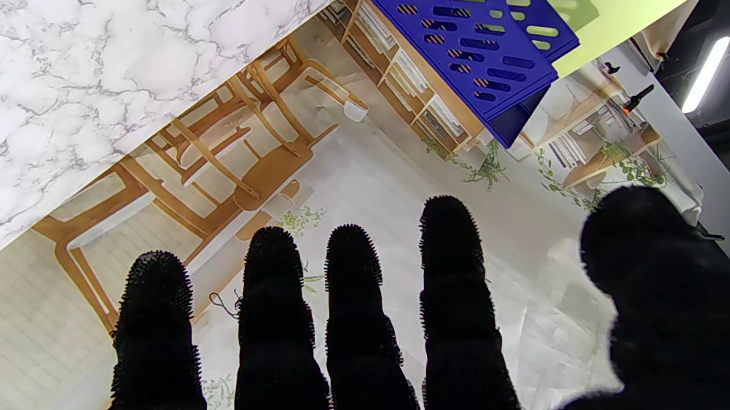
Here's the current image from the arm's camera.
Of the point at [489, 285] and the point at [108, 310], which one is farther from the camera? Answer in a sentence.
Seen from the camera, of the point at [108, 310] and the point at [489, 285] the further one is the point at [489, 285].
From where the camera stands, is the point at [584, 81] or the point at [221, 94] closer? Answer in a sentence.
Between the point at [584, 81] and the point at [221, 94], the one closer to the camera is the point at [221, 94].
Out of the point at [417, 124] and the point at [222, 346], which is closer in? Answer in a sentence.
Between the point at [417, 124] and the point at [222, 346], the one more in the foreground is the point at [222, 346].
Estimate the real-world distance between the point at [22, 301] and the point at [489, 285]. Answer in millimetres. Answer in a sentence.
The distance of the point at [22, 301] from the point at [489, 285] is about 697 mm.
